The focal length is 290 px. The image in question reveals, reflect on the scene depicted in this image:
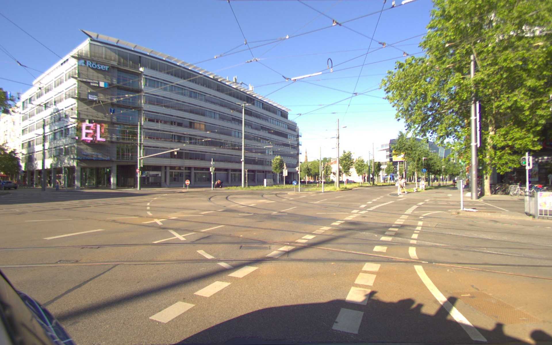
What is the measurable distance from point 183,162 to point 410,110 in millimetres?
43599

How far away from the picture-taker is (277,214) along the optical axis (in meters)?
11.7

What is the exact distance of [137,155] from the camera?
52.1m

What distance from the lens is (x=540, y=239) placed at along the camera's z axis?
6712mm

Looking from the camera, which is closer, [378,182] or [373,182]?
[373,182]

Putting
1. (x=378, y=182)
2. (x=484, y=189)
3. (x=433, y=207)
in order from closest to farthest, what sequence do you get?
(x=433, y=207)
(x=484, y=189)
(x=378, y=182)

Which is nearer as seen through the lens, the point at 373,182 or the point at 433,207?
the point at 433,207

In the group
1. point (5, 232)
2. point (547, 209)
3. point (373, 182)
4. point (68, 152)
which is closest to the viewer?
point (5, 232)

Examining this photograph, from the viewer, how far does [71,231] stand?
26.8 feet

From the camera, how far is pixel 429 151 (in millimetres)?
53791

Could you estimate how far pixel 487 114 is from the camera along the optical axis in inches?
1038

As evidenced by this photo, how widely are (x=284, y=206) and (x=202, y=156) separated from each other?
170 ft

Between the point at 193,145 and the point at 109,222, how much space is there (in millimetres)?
53393

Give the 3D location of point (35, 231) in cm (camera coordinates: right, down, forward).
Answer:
(-679, 168, 823)

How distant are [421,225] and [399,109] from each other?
27.8 m

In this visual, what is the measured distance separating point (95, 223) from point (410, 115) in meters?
28.5

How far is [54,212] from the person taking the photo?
1374cm

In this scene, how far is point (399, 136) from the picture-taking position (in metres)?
37.1

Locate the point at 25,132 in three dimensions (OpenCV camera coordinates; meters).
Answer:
(-59.89, -9.25, 69.63)

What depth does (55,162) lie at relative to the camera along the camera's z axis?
53.9m

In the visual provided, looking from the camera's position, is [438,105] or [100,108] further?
[100,108]

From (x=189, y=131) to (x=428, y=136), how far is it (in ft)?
151

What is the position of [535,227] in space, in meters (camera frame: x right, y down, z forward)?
(7.67, 1.58, 8.35)
